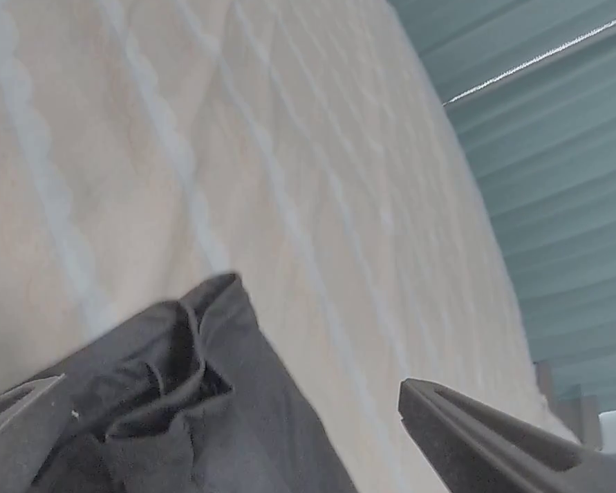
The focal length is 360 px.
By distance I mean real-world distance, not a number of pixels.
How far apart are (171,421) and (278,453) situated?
7.6cm

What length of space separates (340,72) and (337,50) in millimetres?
53

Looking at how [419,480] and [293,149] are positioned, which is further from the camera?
[419,480]

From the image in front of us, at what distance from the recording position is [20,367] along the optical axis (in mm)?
103

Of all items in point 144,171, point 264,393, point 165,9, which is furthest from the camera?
point 165,9

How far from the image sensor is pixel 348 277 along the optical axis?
30.5 cm

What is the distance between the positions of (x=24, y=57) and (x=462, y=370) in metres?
0.597

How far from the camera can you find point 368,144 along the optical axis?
43.2 cm

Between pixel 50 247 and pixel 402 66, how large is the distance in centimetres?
88.8

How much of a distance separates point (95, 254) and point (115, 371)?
0.052 metres

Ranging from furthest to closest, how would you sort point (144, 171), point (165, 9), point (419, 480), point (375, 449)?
point (419, 480) > point (375, 449) > point (165, 9) > point (144, 171)

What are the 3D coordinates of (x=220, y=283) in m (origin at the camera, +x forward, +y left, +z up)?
(0.189, 0.046, -0.021)

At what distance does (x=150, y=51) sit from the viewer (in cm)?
19.0

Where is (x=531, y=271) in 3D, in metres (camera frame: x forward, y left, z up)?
(1.510, -0.994, -0.122)

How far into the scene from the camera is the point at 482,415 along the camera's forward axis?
0.075 metres

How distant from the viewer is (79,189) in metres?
0.138

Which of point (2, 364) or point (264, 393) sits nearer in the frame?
point (2, 364)

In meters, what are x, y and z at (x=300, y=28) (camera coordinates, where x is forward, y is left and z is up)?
(0.396, 0.001, 0.267)

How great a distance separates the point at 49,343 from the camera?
0.377ft

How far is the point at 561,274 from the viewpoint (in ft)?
4.768

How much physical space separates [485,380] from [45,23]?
0.755m

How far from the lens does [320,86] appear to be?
1.235 ft

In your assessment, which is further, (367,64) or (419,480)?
(367,64)
